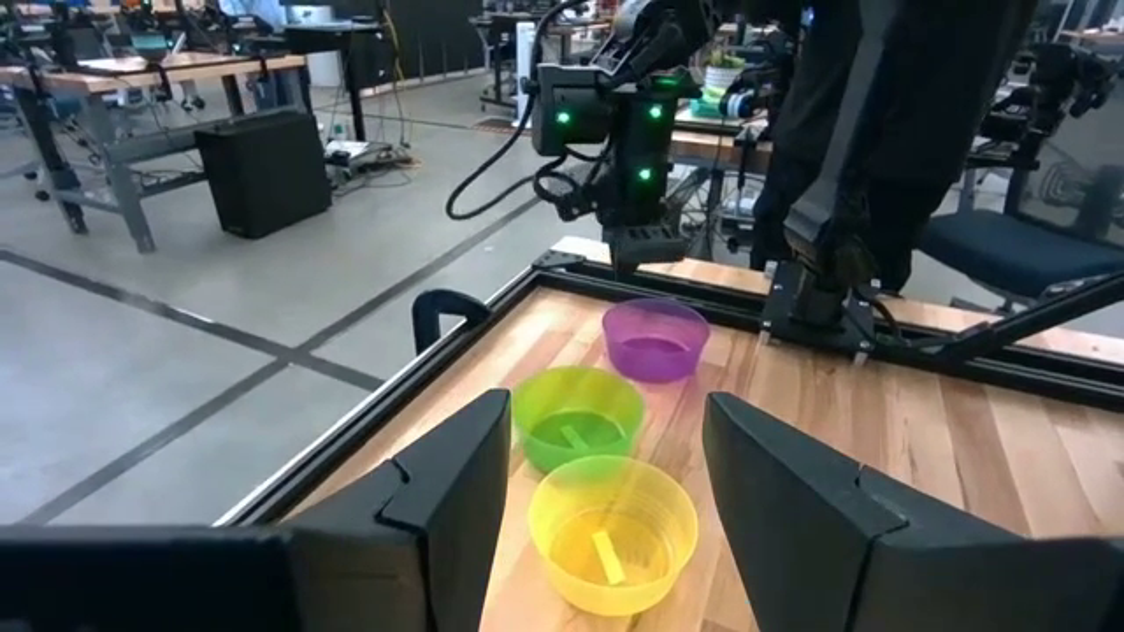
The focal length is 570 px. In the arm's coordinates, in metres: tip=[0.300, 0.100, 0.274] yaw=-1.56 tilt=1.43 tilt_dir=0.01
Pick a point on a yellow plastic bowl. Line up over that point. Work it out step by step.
Yellow plastic bowl: at (615, 518)
Spot straight below the gripper: below the picture
Offset right in the picture ≈ 0.030 m
Offset up in the picture ≈ 0.233 m
Picture right, in the arm's axes = (cos(yaw), sin(yaw)) = (cos(-1.56), sin(-1.56)) = (0.011, -1.000)
Picture up, in the arm's axes = (-sin(yaw), cos(yaw)) = (1.000, 0.011)
Move = offset right × picture right + offset up × picture up = 0.030 × (0.011, -1.000) + 0.233 × (1.000, 0.011) = (0.233, -0.027) m
Target = tip + move = (0.300, 0.100) + (0.233, -0.027) = (0.533, 0.073) m
Length of the move = √(0.233² + (-0.027)²) = 0.235 m
Lined up already (within 0.02 m)? 0.235 ≥ 0.02, so no
